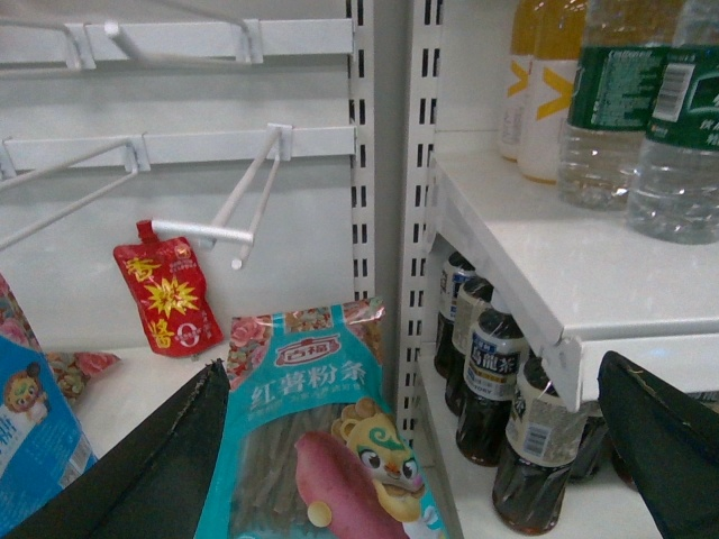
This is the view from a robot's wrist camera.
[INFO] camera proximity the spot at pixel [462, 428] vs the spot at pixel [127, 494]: The spot at pixel [127, 494].
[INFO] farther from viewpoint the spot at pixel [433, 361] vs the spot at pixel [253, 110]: The spot at pixel [433, 361].
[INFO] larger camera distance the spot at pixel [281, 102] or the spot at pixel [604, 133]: The spot at pixel [281, 102].
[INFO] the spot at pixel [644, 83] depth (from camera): 29.7 centimeters.
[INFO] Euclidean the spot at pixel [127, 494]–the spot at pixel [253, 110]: 45.1 centimeters.
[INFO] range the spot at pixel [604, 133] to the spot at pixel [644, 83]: 3.7 centimeters.
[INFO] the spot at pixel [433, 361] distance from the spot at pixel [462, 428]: 15.9 centimeters.
